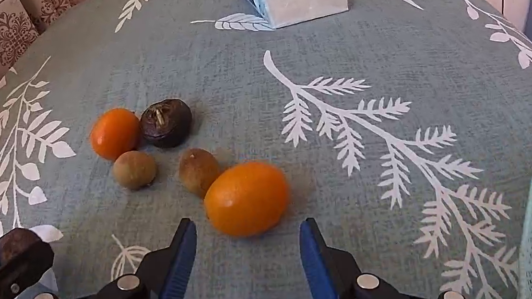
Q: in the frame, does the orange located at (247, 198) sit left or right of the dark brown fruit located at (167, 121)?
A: right
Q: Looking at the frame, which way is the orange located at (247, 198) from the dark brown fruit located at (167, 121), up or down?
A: down
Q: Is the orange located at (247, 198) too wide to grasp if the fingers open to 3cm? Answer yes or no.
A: yes
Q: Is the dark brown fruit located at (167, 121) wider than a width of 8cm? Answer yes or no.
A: no
